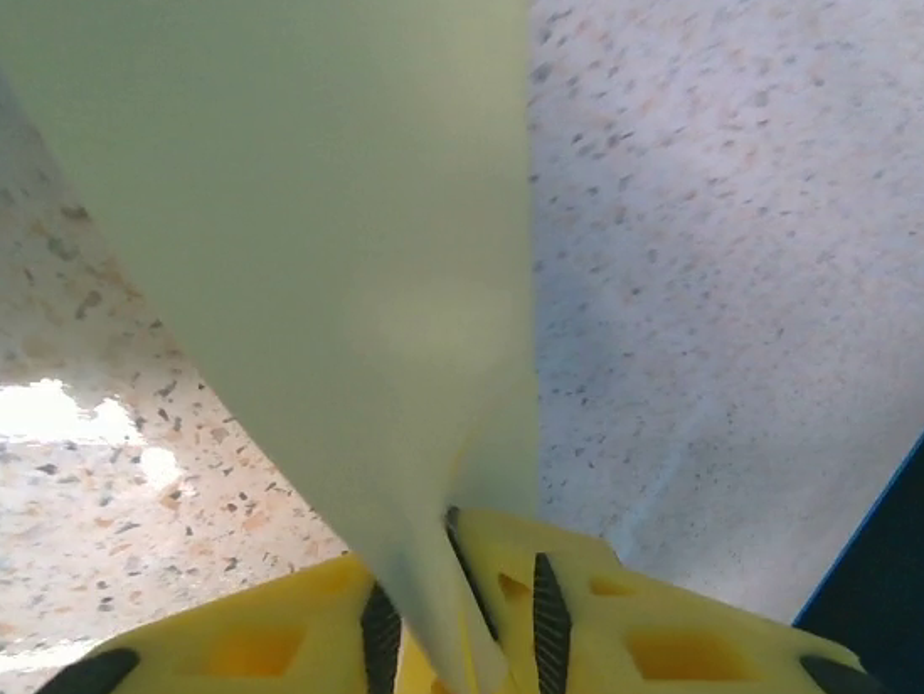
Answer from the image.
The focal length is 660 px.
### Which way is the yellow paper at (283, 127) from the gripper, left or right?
left

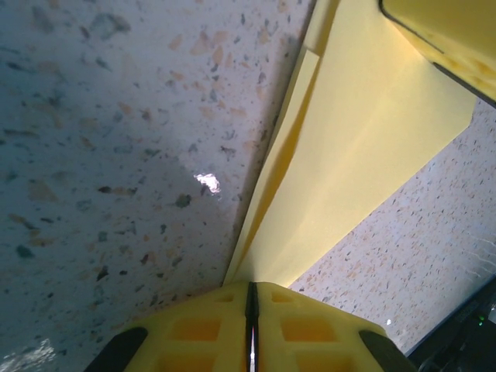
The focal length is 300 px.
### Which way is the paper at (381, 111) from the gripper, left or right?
right

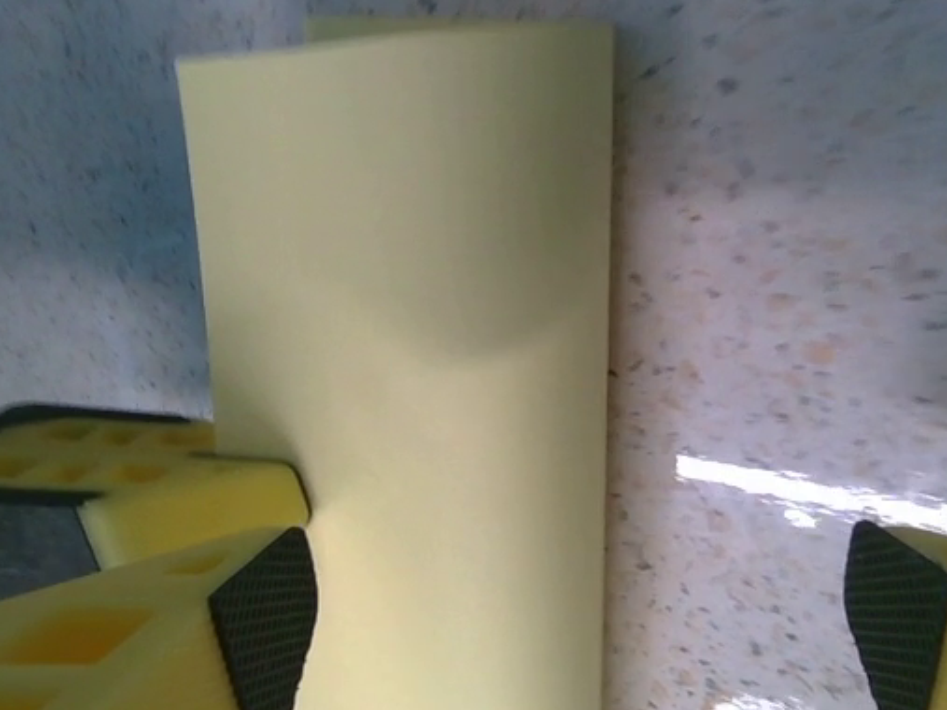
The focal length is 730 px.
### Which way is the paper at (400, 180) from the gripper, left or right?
left

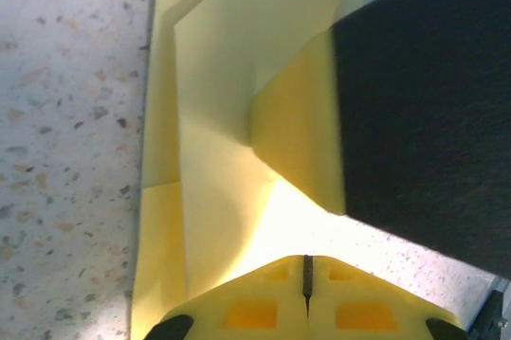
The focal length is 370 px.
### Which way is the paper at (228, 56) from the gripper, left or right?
left

